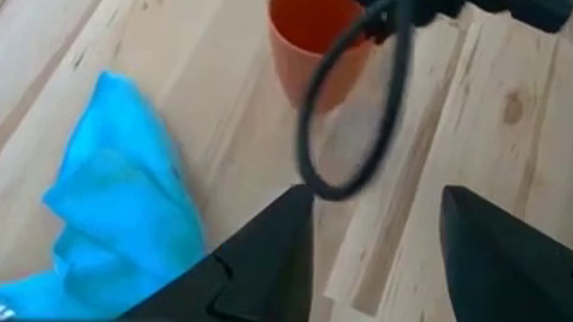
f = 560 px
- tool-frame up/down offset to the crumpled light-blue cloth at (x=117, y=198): 12.7cm down
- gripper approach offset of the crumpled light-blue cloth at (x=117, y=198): 24.1cm
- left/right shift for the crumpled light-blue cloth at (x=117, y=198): 16.0cm left
